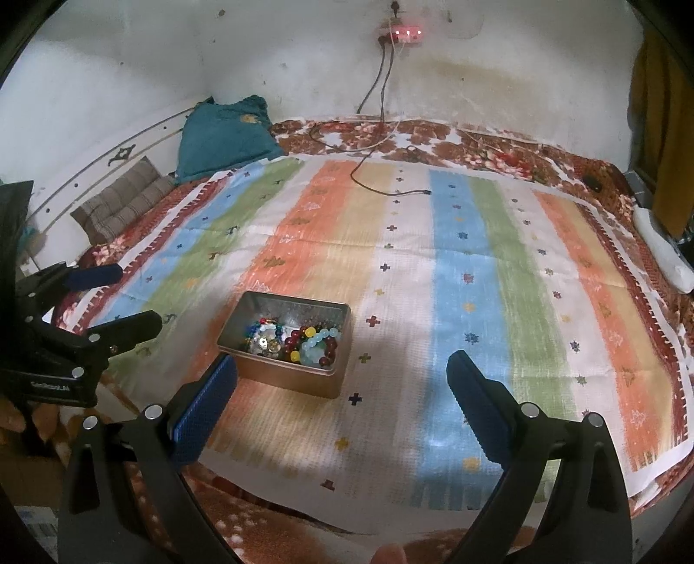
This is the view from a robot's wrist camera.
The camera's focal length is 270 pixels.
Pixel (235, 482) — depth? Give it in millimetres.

198 millimetres.

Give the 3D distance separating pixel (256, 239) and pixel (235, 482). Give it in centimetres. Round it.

43 centimetres.

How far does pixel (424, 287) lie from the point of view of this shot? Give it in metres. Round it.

0.40 metres.

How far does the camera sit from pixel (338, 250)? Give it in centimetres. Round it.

47 centimetres.

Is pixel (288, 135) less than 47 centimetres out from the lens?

No.

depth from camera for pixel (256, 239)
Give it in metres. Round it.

0.51 metres.

